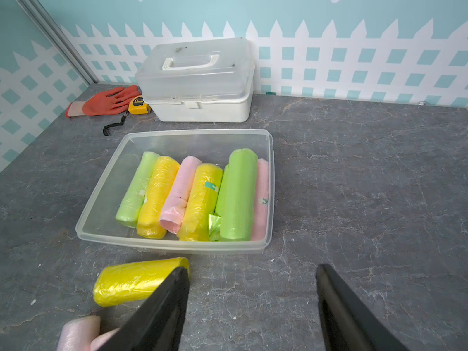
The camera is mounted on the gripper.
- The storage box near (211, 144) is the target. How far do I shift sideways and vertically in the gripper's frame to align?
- left by 8.5 centimeters, then down by 4.9 centimeters
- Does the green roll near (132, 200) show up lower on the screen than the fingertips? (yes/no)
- no
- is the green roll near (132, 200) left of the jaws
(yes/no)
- yes
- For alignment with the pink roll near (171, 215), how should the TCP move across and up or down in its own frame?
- left by 13.5 centimeters, then down by 12.2 centimeters
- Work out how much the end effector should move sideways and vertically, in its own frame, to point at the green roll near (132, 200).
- left by 22.0 centimeters, then down by 12.1 centimeters
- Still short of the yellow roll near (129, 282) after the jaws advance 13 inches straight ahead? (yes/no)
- no
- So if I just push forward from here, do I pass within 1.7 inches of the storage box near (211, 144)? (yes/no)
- no
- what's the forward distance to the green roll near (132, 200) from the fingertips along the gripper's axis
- 23.8 centimeters
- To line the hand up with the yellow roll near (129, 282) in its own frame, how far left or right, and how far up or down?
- left by 18.3 centimeters, then down by 18.2 centimeters
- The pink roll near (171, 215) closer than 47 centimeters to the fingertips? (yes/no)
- yes
